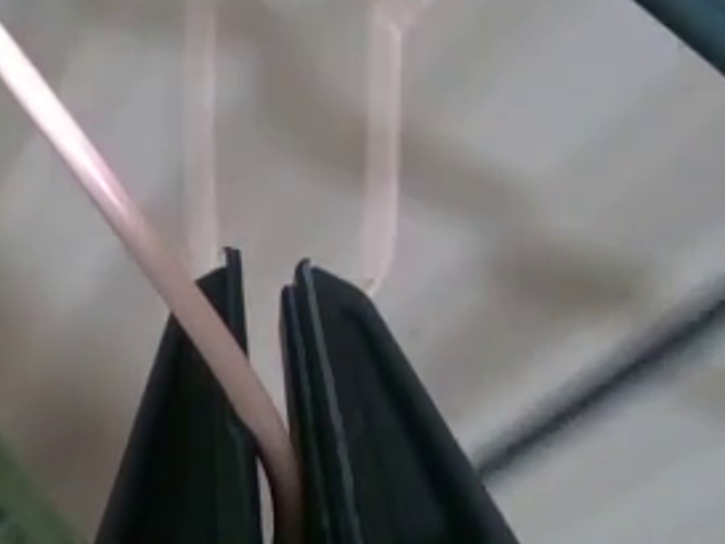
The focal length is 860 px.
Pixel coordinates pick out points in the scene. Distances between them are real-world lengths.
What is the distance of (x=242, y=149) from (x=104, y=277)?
208mm

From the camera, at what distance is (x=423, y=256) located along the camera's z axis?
826mm

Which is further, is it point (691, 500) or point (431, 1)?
point (691, 500)

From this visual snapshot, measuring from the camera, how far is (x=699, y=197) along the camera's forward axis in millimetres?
810

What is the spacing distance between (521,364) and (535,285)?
0.112 metres

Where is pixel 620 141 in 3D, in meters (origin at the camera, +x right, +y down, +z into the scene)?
(0.204, -0.104, 0.754)

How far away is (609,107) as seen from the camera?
732 mm

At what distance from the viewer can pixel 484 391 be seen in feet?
3.144

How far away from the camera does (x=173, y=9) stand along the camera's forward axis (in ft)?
2.156

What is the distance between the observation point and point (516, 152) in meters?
0.755

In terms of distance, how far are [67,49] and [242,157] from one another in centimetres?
17.2

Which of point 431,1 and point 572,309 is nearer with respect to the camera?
point 431,1

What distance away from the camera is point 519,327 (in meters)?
0.901

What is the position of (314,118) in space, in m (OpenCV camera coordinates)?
(-0.041, -0.126, 0.725)

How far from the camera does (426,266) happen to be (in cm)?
83.3

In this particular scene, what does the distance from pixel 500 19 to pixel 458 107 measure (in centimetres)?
7.7

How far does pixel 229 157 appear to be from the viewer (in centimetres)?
75.0

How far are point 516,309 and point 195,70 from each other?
39.4 centimetres

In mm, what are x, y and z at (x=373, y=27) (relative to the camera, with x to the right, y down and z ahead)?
(5, -183, 674)

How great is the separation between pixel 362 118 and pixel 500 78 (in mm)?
110
